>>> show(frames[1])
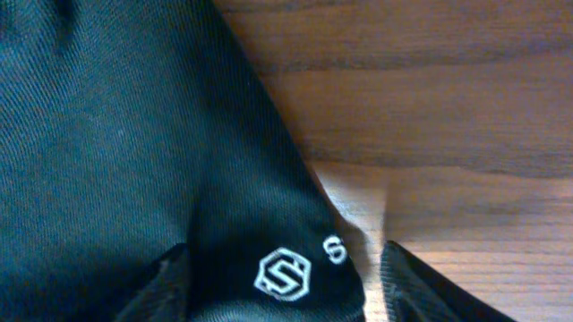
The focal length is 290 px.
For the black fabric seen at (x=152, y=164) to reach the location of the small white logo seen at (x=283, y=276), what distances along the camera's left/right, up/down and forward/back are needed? right: 42 millimeters, down: 37 millimeters, forward: 3 millimeters
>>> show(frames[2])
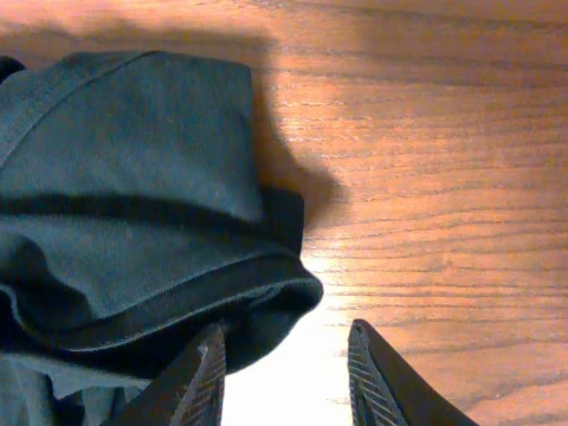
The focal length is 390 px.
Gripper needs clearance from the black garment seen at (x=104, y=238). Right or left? right
